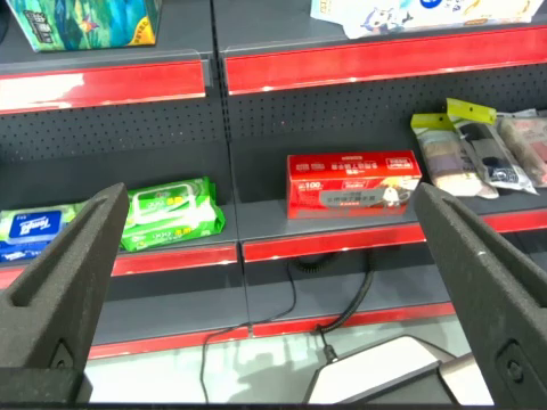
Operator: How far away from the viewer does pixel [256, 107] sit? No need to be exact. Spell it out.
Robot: Seventy-four centimetres.
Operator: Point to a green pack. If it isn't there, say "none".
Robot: [171, 211]
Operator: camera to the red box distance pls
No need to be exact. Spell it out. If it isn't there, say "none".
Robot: Sixty centimetres.
